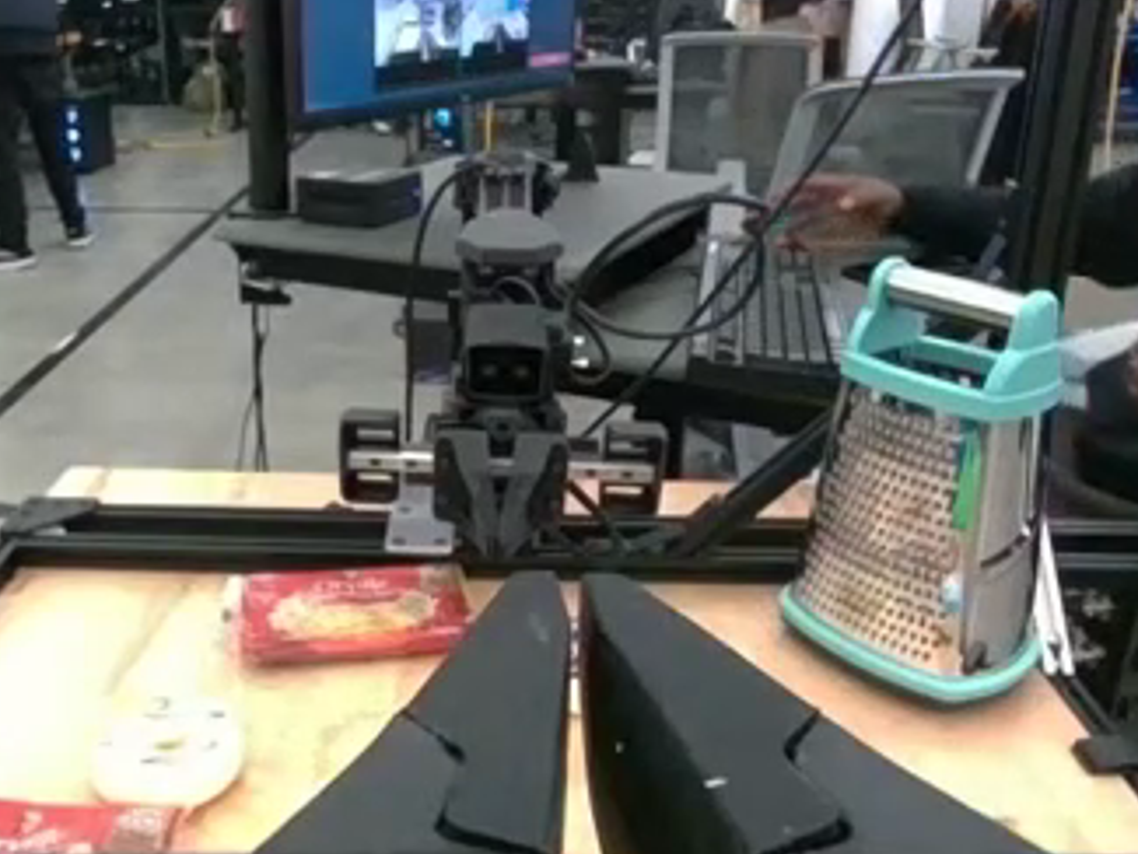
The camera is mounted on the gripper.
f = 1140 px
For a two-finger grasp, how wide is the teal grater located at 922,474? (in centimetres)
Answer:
12.6 centimetres
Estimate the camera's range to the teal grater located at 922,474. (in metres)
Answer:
0.676 metres
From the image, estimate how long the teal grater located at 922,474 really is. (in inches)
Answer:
9.8 inches
